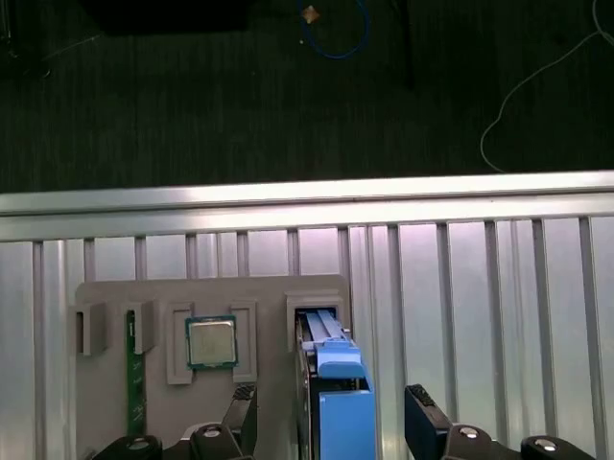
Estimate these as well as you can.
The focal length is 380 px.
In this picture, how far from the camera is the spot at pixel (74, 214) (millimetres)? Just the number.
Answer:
293
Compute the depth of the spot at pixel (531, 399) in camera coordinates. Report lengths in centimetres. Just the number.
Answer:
29.9
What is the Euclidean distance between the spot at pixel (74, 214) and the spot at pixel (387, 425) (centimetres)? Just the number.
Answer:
29.4
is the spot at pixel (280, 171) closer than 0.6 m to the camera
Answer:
No.
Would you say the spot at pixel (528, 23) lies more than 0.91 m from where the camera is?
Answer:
Yes.
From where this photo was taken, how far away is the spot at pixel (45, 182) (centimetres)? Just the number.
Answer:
110.0
